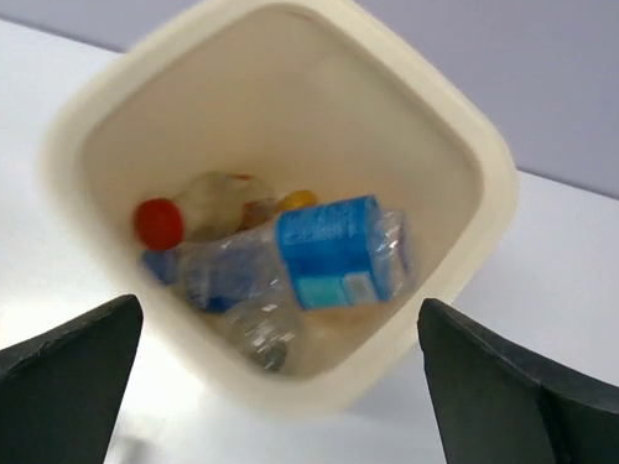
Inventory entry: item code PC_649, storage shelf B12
Q1. how far away is the blue-labelled bottle near (310, 269) from the camera in this shot
[cm] Tell me briefly.
A1. That's 31.5cm.

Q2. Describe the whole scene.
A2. A cream-coloured open container sits on a white surface, with a plain greyish wall or panel behind it. Inside are a clear plastic bottle with a blue label and several smaller items, including something round and red and something yellow-orange. Two dark gripper fingers reach in from the lower left and right edges, and the picture is slightly blurry.

Q3. Between the blue-labelled bottle near (310, 269) and pixel (511, 292), how far is it (cm)? Tell me briefly.
A3. About 30.8cm, straight-line.

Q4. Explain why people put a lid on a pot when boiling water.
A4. A lid traps heat and steam, so the water boils faster and uses less energy.

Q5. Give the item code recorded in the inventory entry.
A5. PC_649

Q6. Determine the distance from pixel (253, 454) to pixel (315, 57). [cm] Tell me briefly.
A6. Roughly 34.5cm in a straight line.

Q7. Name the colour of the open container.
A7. Cream or beige

Q8. Report the depth value at pixel (516, 379). [cm] Tell me briefly.
A8. Approximately 8.5cm.

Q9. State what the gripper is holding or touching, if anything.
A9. Nothing visible; the jaws are open

